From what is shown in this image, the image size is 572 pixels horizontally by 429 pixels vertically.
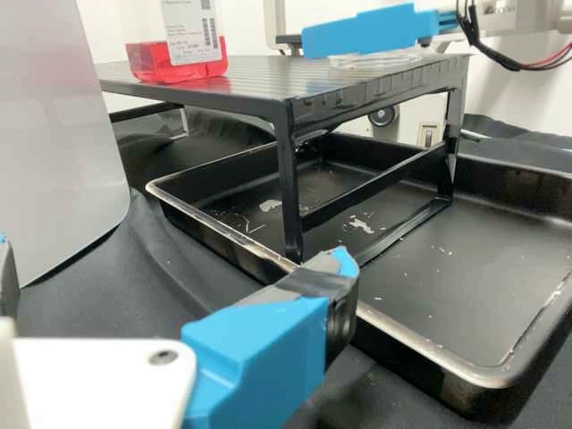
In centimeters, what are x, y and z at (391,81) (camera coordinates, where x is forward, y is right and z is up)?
(28.7, 7.7, 9.6)

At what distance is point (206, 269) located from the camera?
1.117 ft

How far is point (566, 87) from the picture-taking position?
1.962ft

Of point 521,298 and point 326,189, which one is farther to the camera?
point 326,189

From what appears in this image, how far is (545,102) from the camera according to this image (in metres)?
0.622

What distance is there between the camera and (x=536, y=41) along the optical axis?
0.607 meters

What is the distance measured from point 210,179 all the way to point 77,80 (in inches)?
6.45

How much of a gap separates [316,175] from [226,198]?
0.122 metres

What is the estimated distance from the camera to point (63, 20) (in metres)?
0.329

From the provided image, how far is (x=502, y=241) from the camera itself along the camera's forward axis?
33.7 centimetres

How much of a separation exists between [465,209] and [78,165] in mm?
363

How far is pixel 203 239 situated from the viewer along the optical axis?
1.194ft

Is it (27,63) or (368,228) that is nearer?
(27,63)

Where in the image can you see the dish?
[375,59]

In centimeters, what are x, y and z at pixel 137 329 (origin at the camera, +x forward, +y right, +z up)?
(27.3, -9.9, -7.7)

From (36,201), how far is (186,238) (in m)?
0.127

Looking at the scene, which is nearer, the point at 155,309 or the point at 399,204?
the point at 155,309

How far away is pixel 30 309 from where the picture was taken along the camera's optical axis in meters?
0.301
